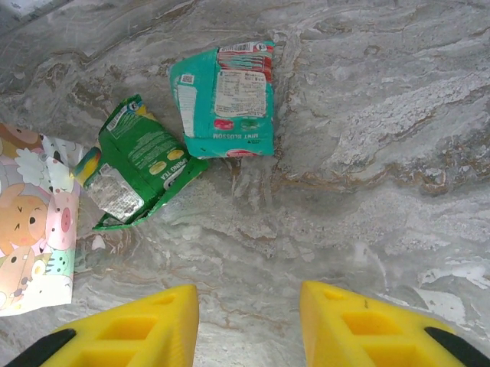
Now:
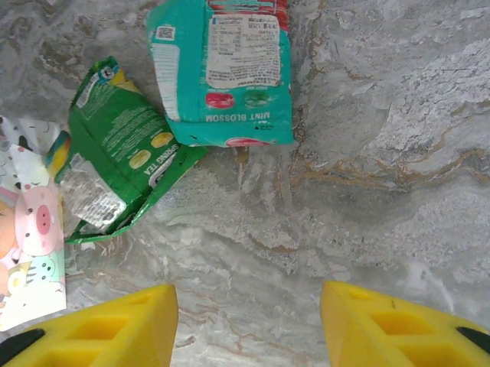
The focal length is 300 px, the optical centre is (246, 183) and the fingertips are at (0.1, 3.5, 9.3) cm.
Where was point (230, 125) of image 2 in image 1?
[230, 140]
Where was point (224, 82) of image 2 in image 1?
[227, 113]
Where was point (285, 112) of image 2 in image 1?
[269, 134]
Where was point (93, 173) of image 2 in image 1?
[119, 177]
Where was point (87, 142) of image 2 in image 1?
[115, 155]
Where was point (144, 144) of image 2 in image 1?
[161, 157]
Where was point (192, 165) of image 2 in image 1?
[197, 175]
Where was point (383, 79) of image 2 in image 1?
[336, 117]
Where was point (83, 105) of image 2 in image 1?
[113, 128]
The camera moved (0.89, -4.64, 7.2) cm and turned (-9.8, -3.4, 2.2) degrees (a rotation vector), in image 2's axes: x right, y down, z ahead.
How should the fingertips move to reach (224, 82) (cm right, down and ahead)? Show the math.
In image 1: (227, 113)
Lens distortion: small
With the camera's turn undone = (227, 113) rotated by (9.8, 3.4, -2.2) degrees = (240, 57)
Disparity in y = 57 − 82 = -25 px
Pixels from centre = 57 − 183 = -126 px
Depth = (focal length × move down − pixels from centre × move ahead) / disparity = (300 × (-4.64) − (-126) × 7.2) / (-25) = (-1392 − (-907.2)) / (-25) = -484.8 / (-25) = 19.4 cm
Right of the camera = (x − centre x) × depth / focal length = (224 − 246) × 19.4 / 300 = -1.4 cm
Down from the camera = (y − centre y) × depth / focal length = (82 − 183) × 19.4 / 300 = -6.5 cm
Offset = (right, down, depth) − fingertips = (-1.4, -6.5, 19.4) − (0.1, 3.5, 9.3) = (-1.5, -10.0, 10.1) cm
Between the fingers? no
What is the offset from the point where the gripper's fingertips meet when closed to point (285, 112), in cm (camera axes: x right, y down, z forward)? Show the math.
In image 1: (269, 134)
Lens distortion: small
With the camera's turn undone = (269, 134) rotated by (9.8, 3.4, -2.2) degrees = (285, 77)
Disparity in y = 77 − 112 = -35 px
Pixels from centre = 77 − 183 = -106 px
Depth = (focal length × move down − pixels from centre × move ahead) / disparity = (300 × (-4.64) − (-106) × 7.2) / (-35) = (-1392 − (-763.2)) / (-35) = -628.8 / (-35) = 18.0 cm
Right of the camera = (x − centre x) × depth / focal length = (285 − 246) × 18.0 / 300 = 2.3 cm
Down from the camera = (y − centre y) × depth / focal length = (112 − 183) × 18.0 / 300 = -4.3 cm
Offset = (right, down, depth) − fingertips = (2.3, -4.3, 18.0) − (0.1, 3.5, 9.3) = (2.2, -7.8, 8.7) cm
Between the fingers? no
